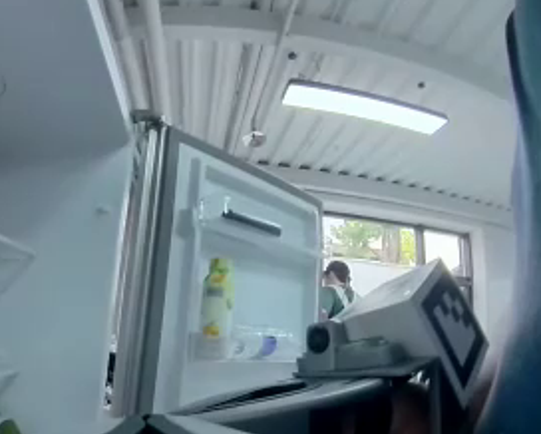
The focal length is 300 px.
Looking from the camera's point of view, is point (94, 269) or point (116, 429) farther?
point (94, 269)

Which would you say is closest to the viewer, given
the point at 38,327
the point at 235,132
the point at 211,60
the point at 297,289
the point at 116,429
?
the point at 116,429

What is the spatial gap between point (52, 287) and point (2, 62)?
13.61 inches

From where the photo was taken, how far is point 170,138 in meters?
0.527

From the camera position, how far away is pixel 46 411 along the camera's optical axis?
0.313m

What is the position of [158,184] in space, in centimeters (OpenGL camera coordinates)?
(-18.6, 6.1, -49.3)

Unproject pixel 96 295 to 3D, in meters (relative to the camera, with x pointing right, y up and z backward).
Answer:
(-0.266, -0.120, -0.402)

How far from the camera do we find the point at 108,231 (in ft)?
1.447

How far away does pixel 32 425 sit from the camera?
0.971ft

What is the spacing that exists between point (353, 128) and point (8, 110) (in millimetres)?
3009

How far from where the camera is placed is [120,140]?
0.483 metres

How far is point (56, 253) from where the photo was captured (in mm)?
401

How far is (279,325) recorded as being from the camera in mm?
635

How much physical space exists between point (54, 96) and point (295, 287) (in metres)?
0.602

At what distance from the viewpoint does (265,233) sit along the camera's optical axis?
577 millimetres

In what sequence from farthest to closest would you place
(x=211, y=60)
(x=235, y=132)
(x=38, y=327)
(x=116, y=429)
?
(x=235, y=132), (x=211, y=60), (x=38, y=327), (x=116, y=429)

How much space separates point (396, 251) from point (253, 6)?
3.181 m

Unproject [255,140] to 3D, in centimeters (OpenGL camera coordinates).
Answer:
(-10.9, 65.0, -263.1)

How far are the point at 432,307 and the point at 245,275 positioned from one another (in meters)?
0.452

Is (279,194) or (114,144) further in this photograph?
(279,194)

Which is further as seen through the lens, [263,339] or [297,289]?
[297,289]

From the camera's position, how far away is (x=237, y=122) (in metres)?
2.895

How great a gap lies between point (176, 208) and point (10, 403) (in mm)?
443
